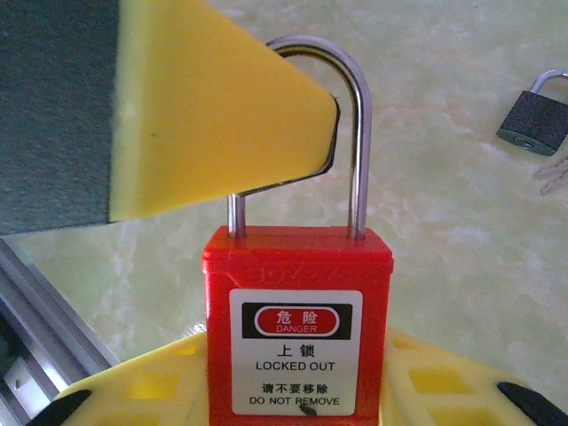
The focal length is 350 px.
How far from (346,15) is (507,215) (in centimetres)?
18.3

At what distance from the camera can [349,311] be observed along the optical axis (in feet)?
0.230

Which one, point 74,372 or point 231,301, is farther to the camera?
point 74,372

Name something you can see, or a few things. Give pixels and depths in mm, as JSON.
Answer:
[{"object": "dark grey padlock", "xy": [534, 122], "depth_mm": 194}, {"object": "silver metal shackle", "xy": [358, 133], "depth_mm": 75}, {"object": "red padlock", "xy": [297, 293], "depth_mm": 69}]

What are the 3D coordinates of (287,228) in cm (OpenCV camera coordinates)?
(0.0, 0.4, 8.5)

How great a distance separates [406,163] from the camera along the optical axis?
0.221m

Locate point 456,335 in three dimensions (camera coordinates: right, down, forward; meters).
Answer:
(0.095, 0.068, 0.191)

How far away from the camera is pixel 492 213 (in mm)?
201

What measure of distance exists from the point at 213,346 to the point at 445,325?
0.165 meters

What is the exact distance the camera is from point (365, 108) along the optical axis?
0.075 metres

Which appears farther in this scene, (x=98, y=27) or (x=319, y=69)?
(x=319, y=69)

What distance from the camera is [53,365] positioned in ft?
0.862

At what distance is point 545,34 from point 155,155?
26.8cm

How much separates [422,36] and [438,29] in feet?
0.037

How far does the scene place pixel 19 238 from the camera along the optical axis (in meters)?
0.301

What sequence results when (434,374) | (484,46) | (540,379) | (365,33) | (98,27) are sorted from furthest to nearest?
(365,33)
(484,46)
(540,379)
(434,374)
(98,27)

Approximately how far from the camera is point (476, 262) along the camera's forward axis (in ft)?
0.646

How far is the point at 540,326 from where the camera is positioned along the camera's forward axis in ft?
0.595
